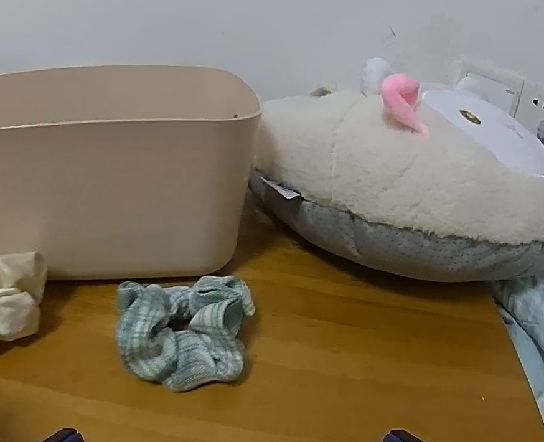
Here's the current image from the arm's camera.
16cm: is the spot at (358, 139) farther than that from the camera? Return JSON.
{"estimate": true}
From where the camera stands, is the spot at (540, 378) or the cream cat cushion at (416, 188) closer? Return JSON.
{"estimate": "cream cat cushion at (416, 188)"}
what is distance of the spot at (152, 21) to the camera
(in cm) Return JSON.
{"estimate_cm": 52.6}
What distance is the spot at (473, 84) from the camera at, in cm? Return JSON.
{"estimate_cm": 52.3}
How far from the camera would you say the spot at (50, 43) is, in cm? Return JSON.
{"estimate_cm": 53.9}
Compare the spot at (37, 269) with the spot at (24, 55): which one is closer to the camera? Return JSON.
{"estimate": "spot at (37, 269)"}
Judging from the image, how far is the spot at (358, 139) from the cream cat cushion at (416, 188), in cm? Return JSON.
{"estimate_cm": 5.1}
